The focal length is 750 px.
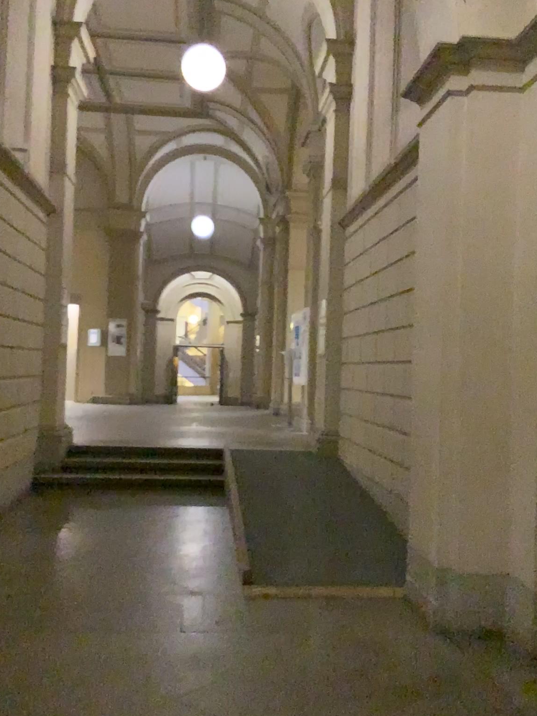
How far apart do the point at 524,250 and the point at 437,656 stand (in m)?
1.98

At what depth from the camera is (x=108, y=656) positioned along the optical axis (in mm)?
3381

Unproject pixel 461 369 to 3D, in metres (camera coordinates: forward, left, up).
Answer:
(3.96, -1.02, -0.06)

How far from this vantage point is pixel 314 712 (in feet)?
9.61

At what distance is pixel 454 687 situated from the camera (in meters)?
3.21

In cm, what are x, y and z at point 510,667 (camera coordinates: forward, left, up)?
(345, -111, -141)

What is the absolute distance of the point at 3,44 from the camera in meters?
4.77

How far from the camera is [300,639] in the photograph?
3.69m

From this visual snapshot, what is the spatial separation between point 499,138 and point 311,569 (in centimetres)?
281

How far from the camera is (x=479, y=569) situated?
12.7 feet

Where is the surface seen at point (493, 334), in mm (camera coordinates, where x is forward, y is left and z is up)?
(3823, -1148, 120)

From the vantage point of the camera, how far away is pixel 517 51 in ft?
12.3

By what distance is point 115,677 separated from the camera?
10.4 feet

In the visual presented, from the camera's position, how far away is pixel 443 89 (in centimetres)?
414

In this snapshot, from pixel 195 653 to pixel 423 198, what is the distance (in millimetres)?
2692

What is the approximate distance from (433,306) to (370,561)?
6.11 ft
